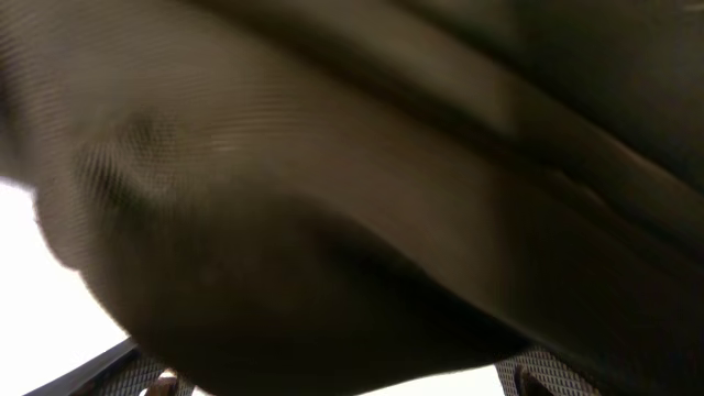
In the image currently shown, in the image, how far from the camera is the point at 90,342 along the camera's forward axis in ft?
0.589

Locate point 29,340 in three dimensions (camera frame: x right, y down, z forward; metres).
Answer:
(-0.181, 0.082, 0.201)

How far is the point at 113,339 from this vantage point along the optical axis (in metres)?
0.171

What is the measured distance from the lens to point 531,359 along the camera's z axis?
0.077 m

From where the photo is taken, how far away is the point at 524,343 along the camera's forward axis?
8.0 cm

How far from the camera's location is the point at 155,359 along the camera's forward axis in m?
0.072

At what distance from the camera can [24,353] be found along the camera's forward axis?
0.689 ft

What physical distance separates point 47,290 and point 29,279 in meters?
0.012

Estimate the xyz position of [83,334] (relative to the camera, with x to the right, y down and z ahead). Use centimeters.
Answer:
(-13.4, 7.0, 17.9)

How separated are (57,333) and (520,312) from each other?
8.83 inches

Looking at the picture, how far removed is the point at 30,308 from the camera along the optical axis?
185 millimetres

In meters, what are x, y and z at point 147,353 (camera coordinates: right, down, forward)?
(-0.040, 0.031, 0.070)

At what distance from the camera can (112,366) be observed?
62 mm

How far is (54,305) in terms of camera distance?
0.574 feet
